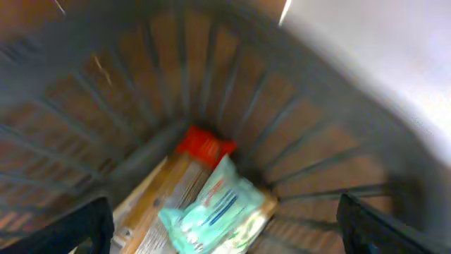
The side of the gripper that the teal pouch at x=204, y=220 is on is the left.
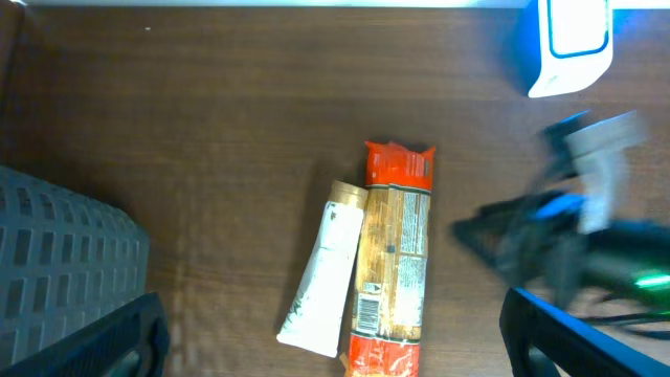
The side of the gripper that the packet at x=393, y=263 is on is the right.
